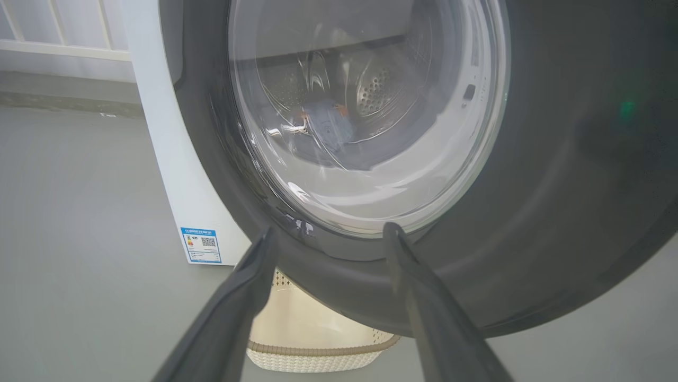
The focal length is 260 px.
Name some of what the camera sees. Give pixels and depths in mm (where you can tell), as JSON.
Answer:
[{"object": "blue label", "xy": [201, 245], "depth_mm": 526}, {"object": "cream basket", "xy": [312, 345]}]

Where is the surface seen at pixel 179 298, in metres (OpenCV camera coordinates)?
(-0.320, 0.225, 0.512)

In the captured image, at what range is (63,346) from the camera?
0.405 m

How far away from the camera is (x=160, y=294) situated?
0.510 meters

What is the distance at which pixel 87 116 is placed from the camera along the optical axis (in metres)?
0.960

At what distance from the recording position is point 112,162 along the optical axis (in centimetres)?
79.7

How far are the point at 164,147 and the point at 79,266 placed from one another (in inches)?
15.10

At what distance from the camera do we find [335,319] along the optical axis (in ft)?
1.739

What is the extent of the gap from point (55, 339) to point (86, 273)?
0.452ft

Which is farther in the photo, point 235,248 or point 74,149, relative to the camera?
point 74,149

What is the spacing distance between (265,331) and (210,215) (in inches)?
9.65

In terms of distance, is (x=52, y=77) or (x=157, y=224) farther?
(x=52, y=77)

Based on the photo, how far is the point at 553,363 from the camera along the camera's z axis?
0.507 meters

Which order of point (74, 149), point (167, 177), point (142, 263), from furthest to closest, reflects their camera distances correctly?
point (74, 149), point (142, 263), point (167, 177)

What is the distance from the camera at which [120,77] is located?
1.005m

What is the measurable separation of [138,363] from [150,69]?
46.4 cm

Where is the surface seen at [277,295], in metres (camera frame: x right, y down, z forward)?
(-0.131, 0.235, 0.553)

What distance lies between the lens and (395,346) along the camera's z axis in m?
0.502
